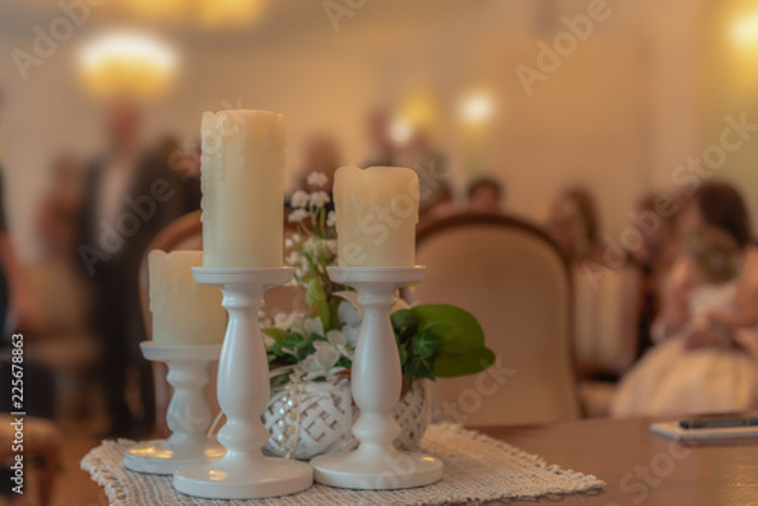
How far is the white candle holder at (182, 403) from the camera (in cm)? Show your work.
Edge pixels: (172, 345), (172, 474)
True span ~ 11.3 cm
Span in pixels = 474 - 345 = 129 px
Focal length ~ 840 px
Distance = focal length * true span / span in pixels = 840 * 11.3 / 129 = 73.6 cm
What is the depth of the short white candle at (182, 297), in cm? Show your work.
Edge pixels: (187, 250), (187, 345)
True span ~ 8.4 cm
Span in pixels = 345 - 250 = 95 px
Distance = focal length * true span / span in pixels = 840 * 8.4 / 95 = 74.3 cm
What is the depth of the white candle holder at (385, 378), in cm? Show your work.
Edge pixels: (376, 267), (376, 490)
True span ~ 18.0 cm
Span in pixels = 490 - 267 = 223 px
Distance = focal length * true span / span in pixels = 840 * 18.0 / 223 = 67.8 cm
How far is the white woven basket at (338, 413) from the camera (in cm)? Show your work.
Edge pixels: (264, 424), (430, 412)
True span ~ 14.5 cm
Span in pixels = sqrt((430 - 264)**2 + (424 - 412)**2) = 166 px
Distance = focal length * true span / span in pixels = 840 * 14.5 / 166 = 73.4 cm
